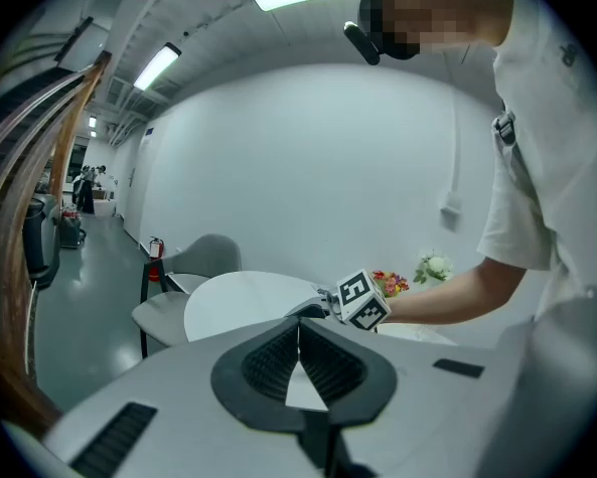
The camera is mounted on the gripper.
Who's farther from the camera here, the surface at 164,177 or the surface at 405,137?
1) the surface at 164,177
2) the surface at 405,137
1
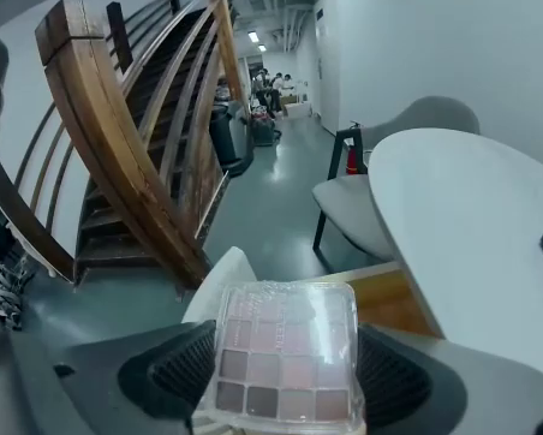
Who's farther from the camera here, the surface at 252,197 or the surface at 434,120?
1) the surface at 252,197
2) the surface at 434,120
1
